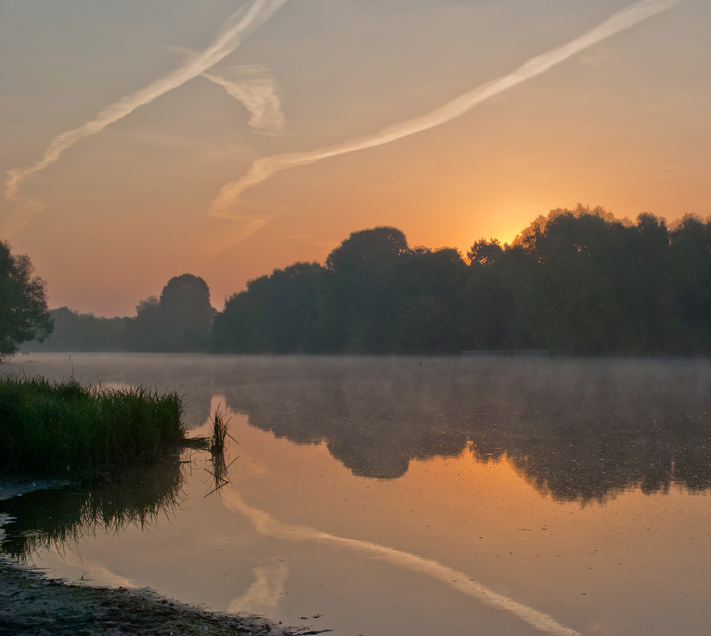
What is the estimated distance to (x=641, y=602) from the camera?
4754mm

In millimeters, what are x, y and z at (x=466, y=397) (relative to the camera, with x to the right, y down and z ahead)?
(3325, 2363, 21203)

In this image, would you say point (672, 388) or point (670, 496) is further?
point (672, 388)

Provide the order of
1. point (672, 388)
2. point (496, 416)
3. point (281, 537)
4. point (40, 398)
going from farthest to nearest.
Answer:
point (672, 388), point (496, 416), point (40, 398), point (281, 537)

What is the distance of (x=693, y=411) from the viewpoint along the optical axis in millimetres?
16172

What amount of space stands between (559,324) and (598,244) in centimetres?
637

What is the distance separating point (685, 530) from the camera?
21.2ft

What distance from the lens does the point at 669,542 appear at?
6113mm

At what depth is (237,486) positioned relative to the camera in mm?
8820

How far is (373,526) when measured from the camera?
678 centimetres

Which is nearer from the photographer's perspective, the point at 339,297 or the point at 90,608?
the point at 90,608

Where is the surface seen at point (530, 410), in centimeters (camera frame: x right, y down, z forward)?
(421, 223, 1708)

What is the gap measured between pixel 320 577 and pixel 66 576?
1897 mm

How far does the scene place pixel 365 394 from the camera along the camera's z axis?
22.7m

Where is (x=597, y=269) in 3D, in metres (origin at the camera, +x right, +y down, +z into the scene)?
(17.08, -3.44, 50.00)

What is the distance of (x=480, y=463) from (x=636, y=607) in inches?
217

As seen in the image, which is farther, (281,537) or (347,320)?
(347,320)

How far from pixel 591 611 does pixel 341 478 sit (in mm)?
4956

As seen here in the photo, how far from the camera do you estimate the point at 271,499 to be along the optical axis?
26.6ft

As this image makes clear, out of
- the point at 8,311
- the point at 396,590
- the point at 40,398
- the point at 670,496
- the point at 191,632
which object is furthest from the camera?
the point at 8,311

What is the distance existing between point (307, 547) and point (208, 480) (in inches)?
136

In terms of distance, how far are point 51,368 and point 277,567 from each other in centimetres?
4215

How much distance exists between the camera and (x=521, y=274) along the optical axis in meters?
56.2
